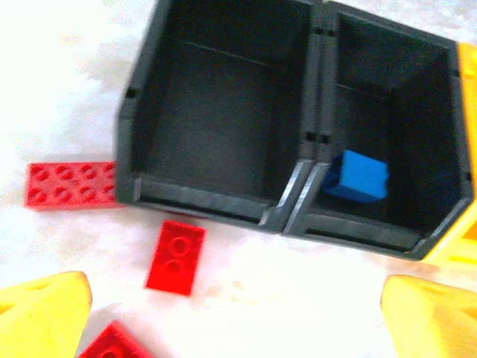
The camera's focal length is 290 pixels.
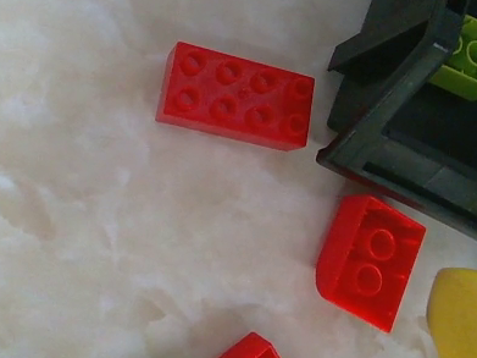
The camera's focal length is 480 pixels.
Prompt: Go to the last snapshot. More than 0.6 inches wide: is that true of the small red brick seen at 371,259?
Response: yes

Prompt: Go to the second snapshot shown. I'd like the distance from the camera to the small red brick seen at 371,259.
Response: Somewhere near 8.0 inches.

